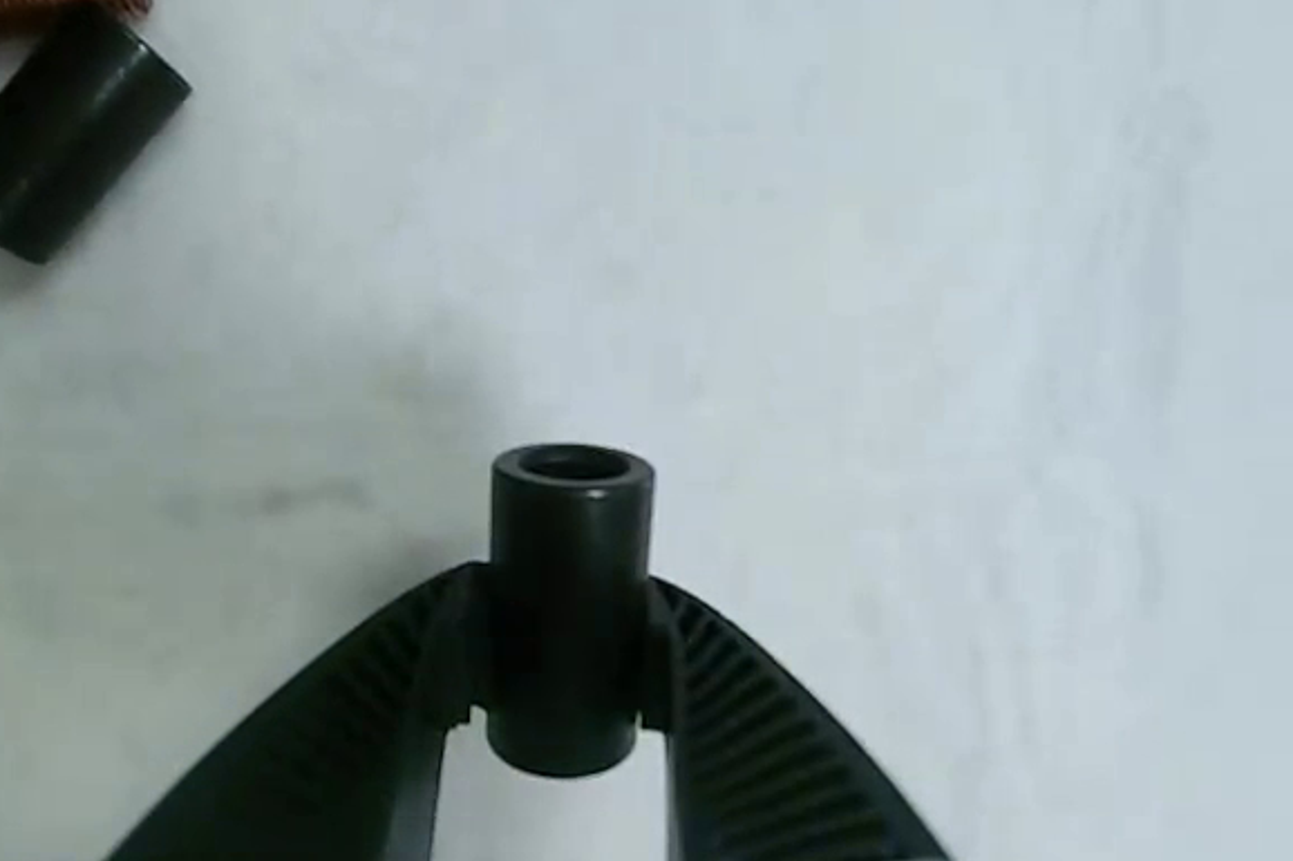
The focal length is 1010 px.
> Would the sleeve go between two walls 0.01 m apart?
Nope
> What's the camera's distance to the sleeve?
0.119 m
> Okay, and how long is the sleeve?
0.043 m
